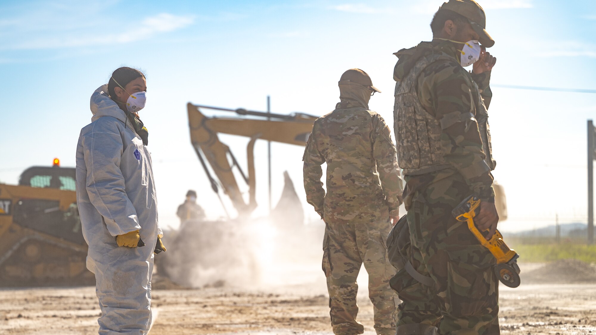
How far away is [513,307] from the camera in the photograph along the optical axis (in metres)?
7.96

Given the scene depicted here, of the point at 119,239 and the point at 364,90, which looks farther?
the point at 364,90

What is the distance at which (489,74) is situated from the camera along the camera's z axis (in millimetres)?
3750

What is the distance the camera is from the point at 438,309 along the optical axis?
3279 mm

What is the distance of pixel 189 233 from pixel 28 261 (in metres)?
3.68

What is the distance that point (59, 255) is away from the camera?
541 inches

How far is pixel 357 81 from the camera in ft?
16.1

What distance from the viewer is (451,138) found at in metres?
3.10

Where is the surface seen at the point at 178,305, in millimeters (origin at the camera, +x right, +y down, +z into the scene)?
(-1760, 2048, 9203)

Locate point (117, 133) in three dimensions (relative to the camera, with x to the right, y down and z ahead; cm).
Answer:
(-108, -20, 373)

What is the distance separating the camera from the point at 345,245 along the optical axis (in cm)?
469

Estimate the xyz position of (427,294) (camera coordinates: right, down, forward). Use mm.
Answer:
(682, 671, 3281)

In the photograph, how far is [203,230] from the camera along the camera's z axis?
1317cm

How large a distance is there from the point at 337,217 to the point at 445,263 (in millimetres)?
1661

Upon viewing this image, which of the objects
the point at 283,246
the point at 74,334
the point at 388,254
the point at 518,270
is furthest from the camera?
the point at 283,246

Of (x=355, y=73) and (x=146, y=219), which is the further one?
(x=355, y=73)

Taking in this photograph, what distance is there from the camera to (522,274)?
14.5 m

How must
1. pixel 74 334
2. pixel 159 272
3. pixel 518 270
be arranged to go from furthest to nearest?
pixel 159 272, pixel 74 334, pixel 518 270

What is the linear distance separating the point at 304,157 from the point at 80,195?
1.92 metres

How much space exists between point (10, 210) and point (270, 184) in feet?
47.5

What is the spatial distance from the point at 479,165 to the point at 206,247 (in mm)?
10614

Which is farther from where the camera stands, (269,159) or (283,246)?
(269,159)

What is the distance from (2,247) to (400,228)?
1234 centimetres
